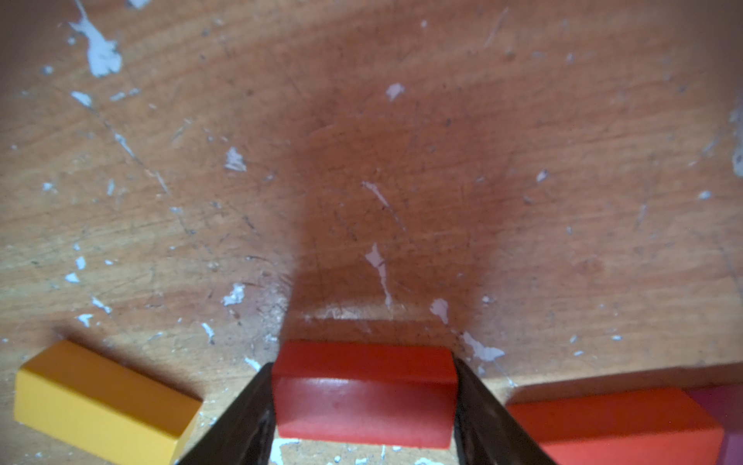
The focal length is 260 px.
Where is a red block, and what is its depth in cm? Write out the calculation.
Pixel: (352, 393)
Edge pixels: (272, 390), (456, 398)
Apparent size = √((456 − 272)² + (398 − 390)²) = 184 px
Actual size ≈ 5.9 cm
Distance = focal length × actual size / apparent size = 260 × 5.9 / 184 = 8.3 cm
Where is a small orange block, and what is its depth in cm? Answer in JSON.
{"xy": [83, 399], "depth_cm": 9.5}
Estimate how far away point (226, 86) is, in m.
0.074
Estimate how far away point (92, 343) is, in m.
0.107
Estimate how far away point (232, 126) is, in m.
0.077
